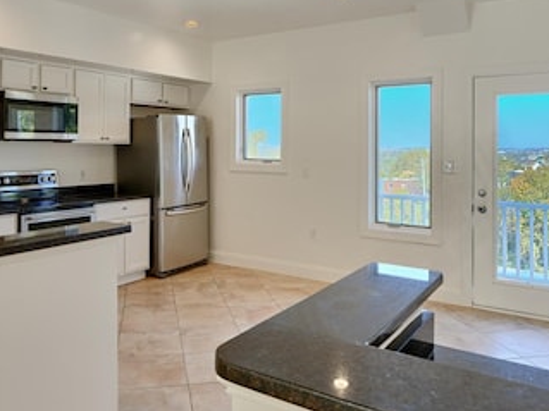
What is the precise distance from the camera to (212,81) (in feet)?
18.5

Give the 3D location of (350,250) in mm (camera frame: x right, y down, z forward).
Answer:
(703, 406, 5018)

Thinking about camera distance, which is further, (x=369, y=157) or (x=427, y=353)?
(x=369, y=157)

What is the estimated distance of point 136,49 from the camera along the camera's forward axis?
15.0 ft

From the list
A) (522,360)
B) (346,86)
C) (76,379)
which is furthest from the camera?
(346,86)

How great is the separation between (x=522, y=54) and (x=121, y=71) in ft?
11.6

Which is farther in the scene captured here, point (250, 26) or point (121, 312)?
point (250, 26)

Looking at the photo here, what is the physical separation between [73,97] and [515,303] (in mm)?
4112

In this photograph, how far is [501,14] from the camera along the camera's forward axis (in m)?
4.10

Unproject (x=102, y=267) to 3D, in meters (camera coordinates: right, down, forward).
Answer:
(-0.68, 0.23, 1.94)

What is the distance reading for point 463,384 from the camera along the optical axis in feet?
2.96

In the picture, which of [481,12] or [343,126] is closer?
[481,12]

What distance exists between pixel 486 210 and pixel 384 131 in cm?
113

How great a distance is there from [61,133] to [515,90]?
12.4 feet

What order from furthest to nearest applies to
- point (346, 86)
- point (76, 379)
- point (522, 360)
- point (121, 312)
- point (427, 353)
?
point (346, 86)
point (121, 312)
point (522, 360)
point (76, 379)
point (427, 353)

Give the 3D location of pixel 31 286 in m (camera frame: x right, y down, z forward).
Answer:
(-0.84, 0.27, 1.69)

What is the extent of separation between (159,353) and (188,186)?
2268 millimetres

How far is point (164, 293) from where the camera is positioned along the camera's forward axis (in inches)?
183

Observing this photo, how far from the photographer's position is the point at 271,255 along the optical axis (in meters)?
5.47

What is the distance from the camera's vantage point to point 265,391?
2.98 feet

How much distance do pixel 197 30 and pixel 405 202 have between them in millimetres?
2662

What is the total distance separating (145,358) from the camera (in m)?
3.31

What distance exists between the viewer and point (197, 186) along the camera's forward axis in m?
5.46
